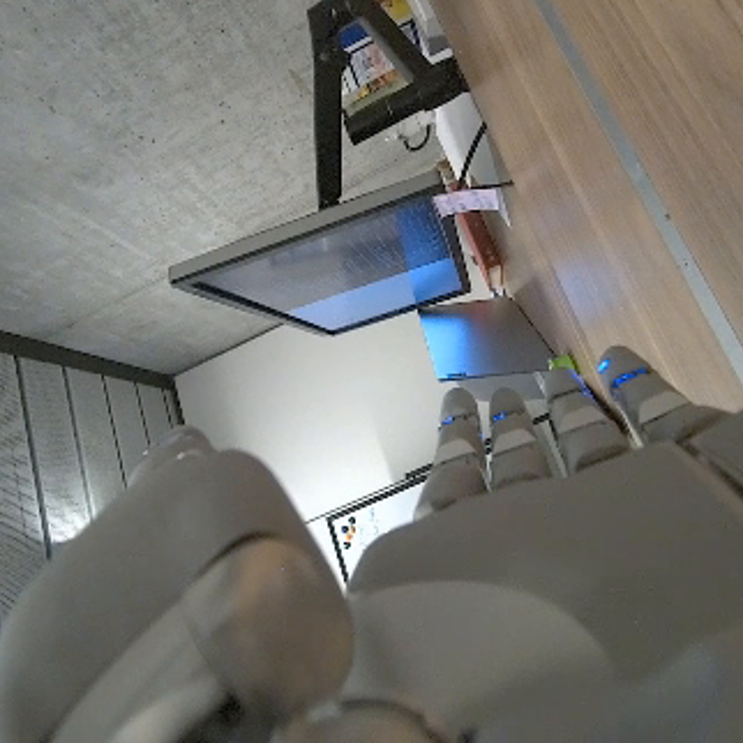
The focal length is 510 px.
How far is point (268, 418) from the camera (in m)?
2.490
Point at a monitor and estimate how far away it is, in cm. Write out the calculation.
Location: (358, 261)
Edge pixels: (232, 304), (456, 230)
Size in the image = sqrt((456 - 232)^2 + (304 - 230)^2) = 236 px
True size: about 35.7 cm
Depth = focal length * true size / size in the image = 510 * 35.7 / 236 = 77.1 cm
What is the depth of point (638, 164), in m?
0.280
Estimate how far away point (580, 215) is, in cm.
40.2
